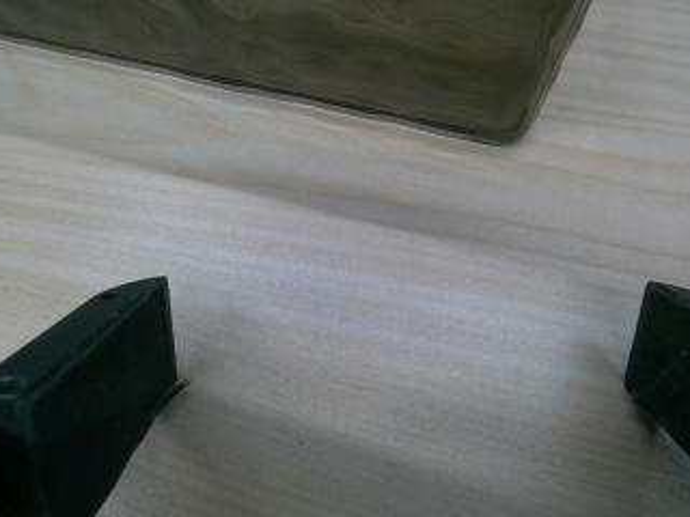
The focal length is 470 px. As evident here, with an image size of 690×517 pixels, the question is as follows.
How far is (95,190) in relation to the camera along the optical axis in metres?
0.120

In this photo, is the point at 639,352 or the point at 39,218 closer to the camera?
the point at 639,352

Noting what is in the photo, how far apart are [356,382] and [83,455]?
0.053m

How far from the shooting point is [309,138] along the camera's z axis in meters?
0.126

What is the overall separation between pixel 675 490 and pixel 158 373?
97 millimetres

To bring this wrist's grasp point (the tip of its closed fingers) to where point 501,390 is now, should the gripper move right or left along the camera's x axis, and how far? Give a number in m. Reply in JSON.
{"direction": "right", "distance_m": 0.022}

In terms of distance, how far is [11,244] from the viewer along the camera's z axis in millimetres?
113

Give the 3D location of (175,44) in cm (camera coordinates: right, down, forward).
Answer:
(-4.6, -5.8, 12.7)

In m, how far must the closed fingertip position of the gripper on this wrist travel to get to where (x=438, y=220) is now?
0.020

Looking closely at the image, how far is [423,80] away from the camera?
0.376 feet

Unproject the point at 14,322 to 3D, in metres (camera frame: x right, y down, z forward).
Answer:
(-0.073, 0.014, 0.105)

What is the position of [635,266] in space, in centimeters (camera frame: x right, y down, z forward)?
(6.8, 0.2, 10.8)

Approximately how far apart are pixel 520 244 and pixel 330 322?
1.92 inches

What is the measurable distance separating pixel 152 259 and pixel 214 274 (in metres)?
0.016

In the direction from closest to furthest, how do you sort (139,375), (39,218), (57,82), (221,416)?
(139,375) < (221,416) < (39,218) < (57,82)

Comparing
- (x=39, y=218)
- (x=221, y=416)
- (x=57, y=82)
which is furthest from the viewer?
(x=57, y=82)

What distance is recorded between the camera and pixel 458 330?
0.102 meters

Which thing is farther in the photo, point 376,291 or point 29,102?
point 29,102

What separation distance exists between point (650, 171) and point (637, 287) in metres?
0.035

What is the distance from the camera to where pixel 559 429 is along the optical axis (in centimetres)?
9.2

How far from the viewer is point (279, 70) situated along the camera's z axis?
0.411 ft

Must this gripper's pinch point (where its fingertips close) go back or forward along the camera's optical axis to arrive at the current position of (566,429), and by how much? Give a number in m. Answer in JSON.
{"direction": "back", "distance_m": 0.020}

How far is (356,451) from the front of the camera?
0.092 meters

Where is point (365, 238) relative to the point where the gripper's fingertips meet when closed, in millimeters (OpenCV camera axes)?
(-6, -11, 0)

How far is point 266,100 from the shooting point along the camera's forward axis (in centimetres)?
13.3

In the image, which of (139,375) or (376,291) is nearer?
(139,375)

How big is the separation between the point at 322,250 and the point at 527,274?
0.048 meters
